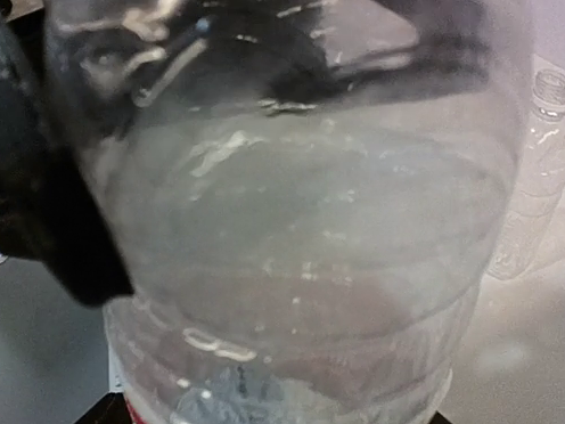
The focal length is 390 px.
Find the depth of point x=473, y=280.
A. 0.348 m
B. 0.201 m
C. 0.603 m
A
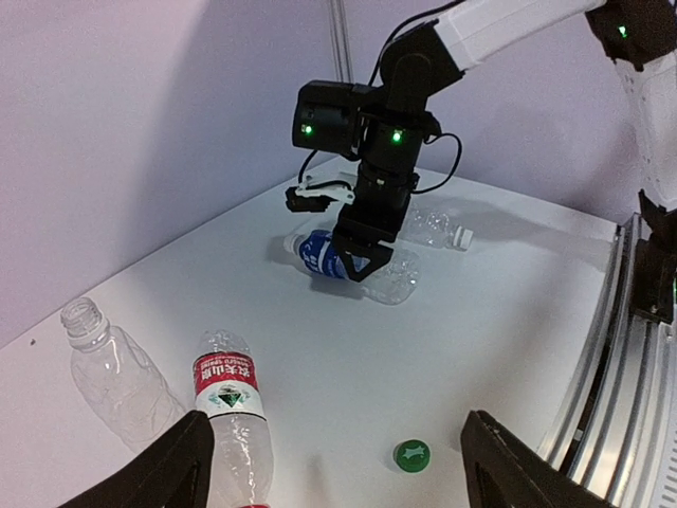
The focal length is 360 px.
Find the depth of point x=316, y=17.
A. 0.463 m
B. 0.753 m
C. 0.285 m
B
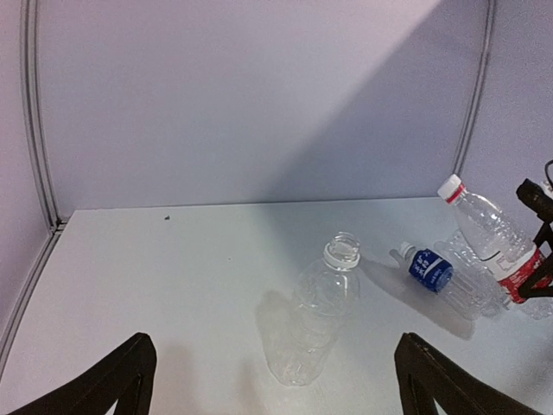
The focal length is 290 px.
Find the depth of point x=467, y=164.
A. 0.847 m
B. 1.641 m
A
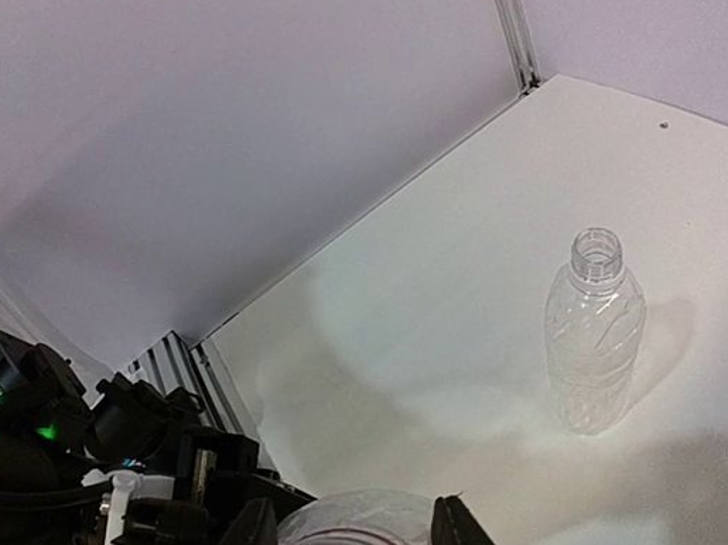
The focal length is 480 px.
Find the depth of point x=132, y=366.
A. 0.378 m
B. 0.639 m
B
